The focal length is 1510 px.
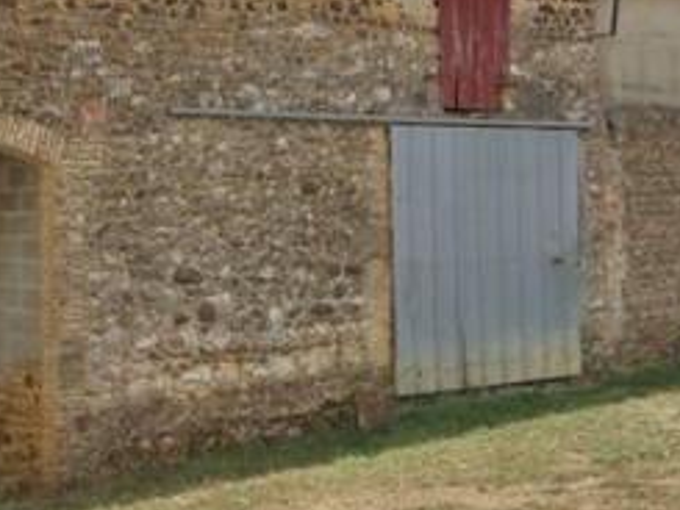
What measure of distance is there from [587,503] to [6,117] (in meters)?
4.49

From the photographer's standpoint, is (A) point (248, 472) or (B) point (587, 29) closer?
(A) point (248, 472)

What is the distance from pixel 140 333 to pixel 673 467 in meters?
3.75

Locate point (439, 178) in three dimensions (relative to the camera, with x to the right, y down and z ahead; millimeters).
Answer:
(818, -626, 12275)

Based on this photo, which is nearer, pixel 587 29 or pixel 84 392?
pixel 84 392

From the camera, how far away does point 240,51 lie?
437 inches

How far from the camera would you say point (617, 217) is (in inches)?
532

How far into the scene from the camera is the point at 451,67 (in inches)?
485

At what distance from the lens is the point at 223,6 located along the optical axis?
434 inches

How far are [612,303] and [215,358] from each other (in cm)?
417

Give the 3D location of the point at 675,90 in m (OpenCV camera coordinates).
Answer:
(3.15, -1.55, 13.93)

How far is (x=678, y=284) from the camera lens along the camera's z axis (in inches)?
553

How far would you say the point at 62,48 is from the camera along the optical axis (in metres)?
10.3

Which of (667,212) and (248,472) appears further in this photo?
(667,212)

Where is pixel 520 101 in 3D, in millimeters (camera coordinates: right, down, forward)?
(1549, -1322, 12816)

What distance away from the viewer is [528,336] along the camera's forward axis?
1289 cm

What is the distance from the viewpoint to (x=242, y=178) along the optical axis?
439 inches

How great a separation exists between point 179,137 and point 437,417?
310cm

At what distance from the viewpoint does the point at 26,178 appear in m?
10.6

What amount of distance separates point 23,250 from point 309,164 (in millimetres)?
2235

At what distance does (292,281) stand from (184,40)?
200 cm
